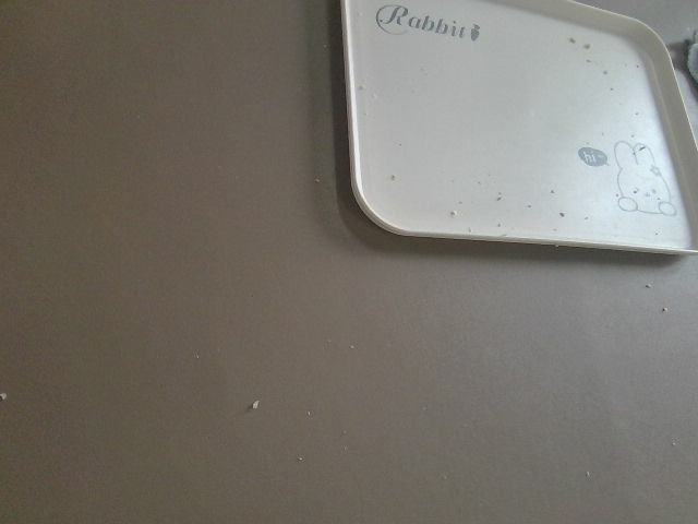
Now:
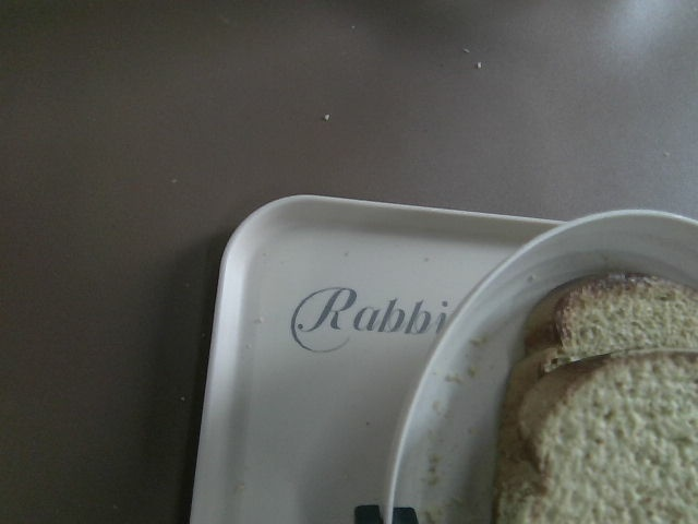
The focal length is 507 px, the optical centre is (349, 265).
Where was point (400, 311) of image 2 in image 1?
[431, 22]
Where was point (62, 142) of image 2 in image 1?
out of view
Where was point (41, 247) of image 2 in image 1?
out of view
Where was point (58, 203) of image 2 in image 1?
out of view
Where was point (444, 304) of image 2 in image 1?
[453, 22]
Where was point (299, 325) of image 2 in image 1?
[379, 21]
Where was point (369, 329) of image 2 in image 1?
[416, 28]
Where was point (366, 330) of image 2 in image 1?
[415, 28]
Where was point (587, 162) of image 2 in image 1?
out of view
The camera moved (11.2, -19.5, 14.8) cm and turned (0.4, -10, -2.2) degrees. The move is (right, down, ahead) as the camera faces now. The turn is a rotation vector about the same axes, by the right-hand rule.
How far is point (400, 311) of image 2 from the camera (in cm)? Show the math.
In image 1: (431, 22)
Lens distortion: small
Without the rotation = (431, 22) rotated by (-0.4, 10, 2.2) degrees = (535, 20)
Disparity in y = 20 - 311 = -291 px
Pixels from centre = 20 - 265 = -245 px
Depth = (focal length × move down - pixels from centre × move ahead) / disparity = (507 × (-19.5) - (-245) × 14.8) / (-291) = (-9886.5 - (-3626)) / (-291) = -6260.5 / (-291) = 21.5 cm
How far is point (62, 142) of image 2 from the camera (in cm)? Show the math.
In image 1: out of view, so can't triangulate
Depth ≈ 21.4 cm
